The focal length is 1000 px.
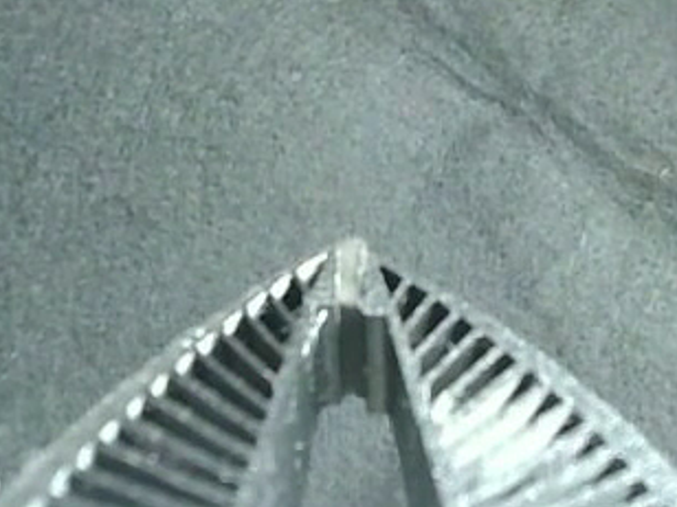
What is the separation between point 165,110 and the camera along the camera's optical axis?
0.655ft

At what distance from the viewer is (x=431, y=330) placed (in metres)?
0.118

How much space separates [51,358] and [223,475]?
0.295 ft

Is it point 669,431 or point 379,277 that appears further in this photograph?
point 669,431

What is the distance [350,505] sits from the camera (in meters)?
0.175

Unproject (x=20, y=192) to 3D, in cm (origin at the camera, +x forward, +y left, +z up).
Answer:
(18.9, 5.7, 1.2)

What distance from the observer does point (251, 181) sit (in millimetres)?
196

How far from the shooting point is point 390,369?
11.7 centimetres

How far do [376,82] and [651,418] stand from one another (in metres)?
0.087

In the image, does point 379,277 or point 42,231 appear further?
point 42,231

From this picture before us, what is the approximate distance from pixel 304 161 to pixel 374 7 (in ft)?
0.139

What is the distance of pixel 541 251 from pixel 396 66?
0.166 feet

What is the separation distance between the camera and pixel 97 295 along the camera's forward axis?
18.3 centimetres

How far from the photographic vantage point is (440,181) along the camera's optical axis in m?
0.202

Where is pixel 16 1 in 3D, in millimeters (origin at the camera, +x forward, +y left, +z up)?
(204, 64, 51)

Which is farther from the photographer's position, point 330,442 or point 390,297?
point 330,442

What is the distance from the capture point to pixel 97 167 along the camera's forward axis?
0.632 ft

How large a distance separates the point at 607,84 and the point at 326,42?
0.210ft

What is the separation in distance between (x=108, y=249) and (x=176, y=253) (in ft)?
0.039

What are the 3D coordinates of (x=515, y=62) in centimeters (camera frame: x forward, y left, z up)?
(21.7, -3.9, 4.2)

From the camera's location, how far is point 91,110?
7.76 inches
